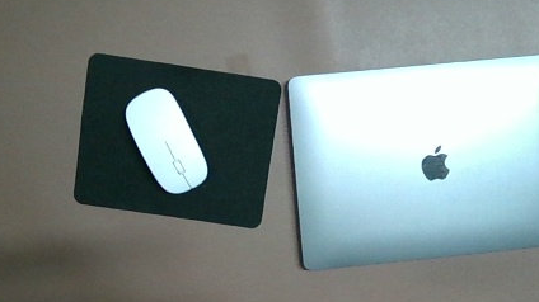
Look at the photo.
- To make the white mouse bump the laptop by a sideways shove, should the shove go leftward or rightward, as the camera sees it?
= rightward
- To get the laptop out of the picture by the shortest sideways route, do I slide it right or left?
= right
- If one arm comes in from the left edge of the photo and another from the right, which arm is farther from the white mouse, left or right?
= right
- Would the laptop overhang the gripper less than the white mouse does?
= no
